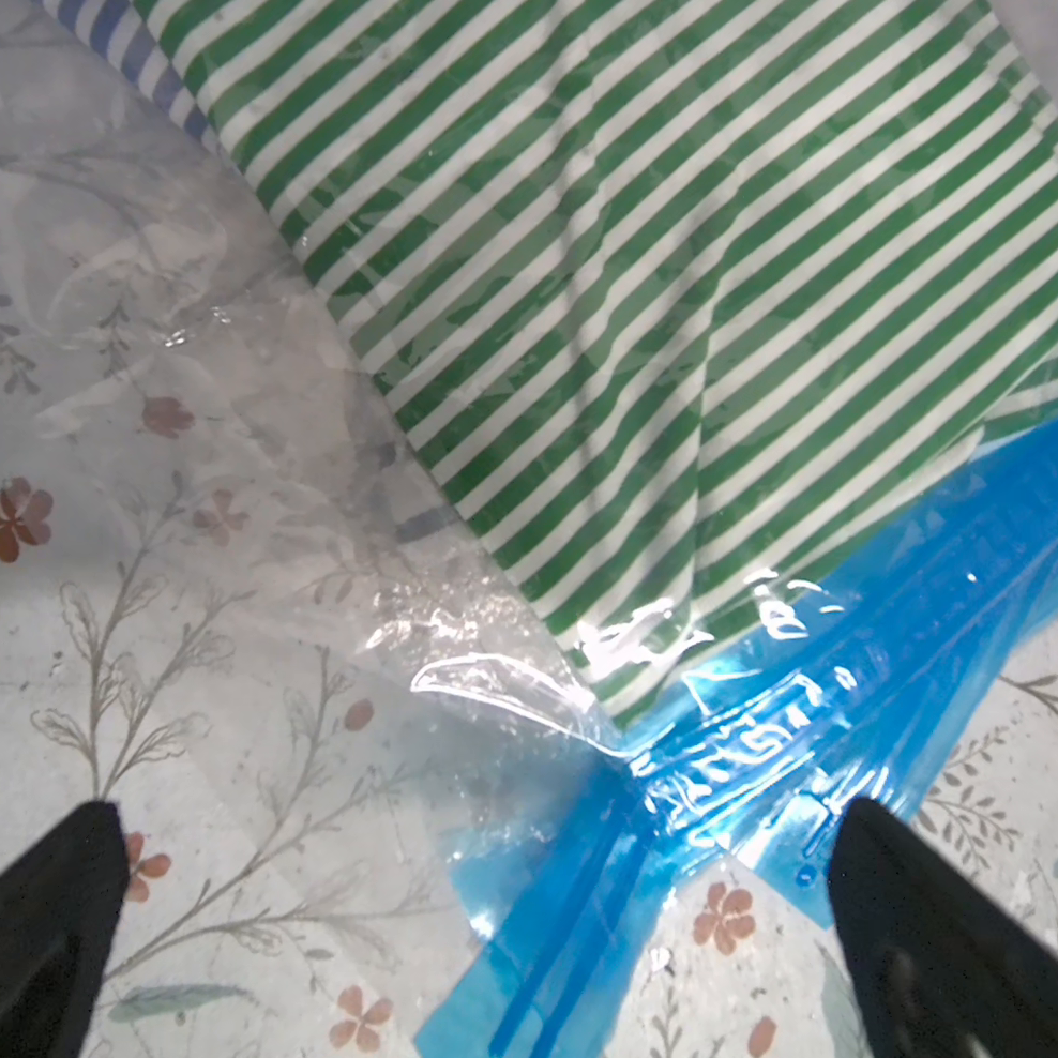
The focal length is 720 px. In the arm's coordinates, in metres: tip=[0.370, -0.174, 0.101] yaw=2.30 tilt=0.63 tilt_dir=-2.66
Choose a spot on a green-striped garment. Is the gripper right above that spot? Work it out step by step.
Green-striped garment: pixel (649, 142)
Going straight down, the gripper lands at: (415, 697)
Offset right in the image ≈ 0.053 m
Offset up in the image ≈ 0.123 m
Image right, in the arm's axes = (cos(yaw), sin(yaw)) = (cos(2.30), sin(2.30)) = (-0.666, 0.746)
Image up, in the arm's axes = (-sin(yaw), cos(yaw)) = (-0.746, -0.666)
Move = offset right × image right + offset up × image up = 0.053 × (-0.666, 0.746) + 0.123 × (-0.746, -0.666) = (-0.127, -0.042) m
Goal = tip + move = (0.370, -0.174) + (-0.127, -0.042) = (0.243, -0.216) m
Distance to move = √((-0.127)² + (-0.042)²) = 0.134 m
Lined up (within 0.02 m)? 0.134 ≥ 0.02, so no
